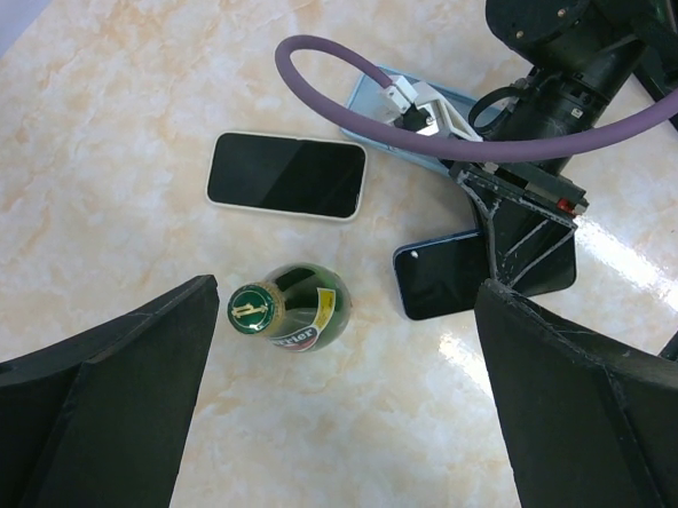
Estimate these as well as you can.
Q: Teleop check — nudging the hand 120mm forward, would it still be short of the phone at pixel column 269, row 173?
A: Yes
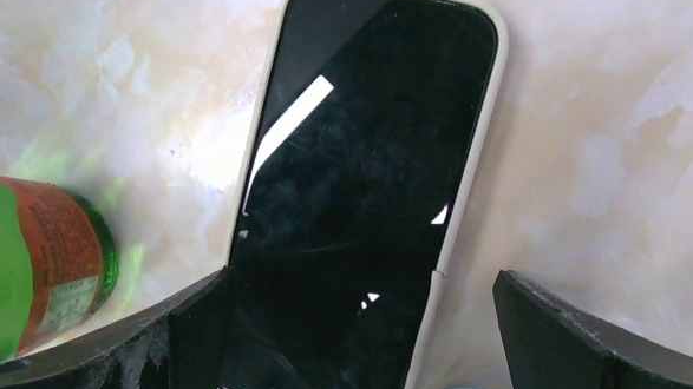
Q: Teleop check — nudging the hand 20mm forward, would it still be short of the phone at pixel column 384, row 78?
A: Yes
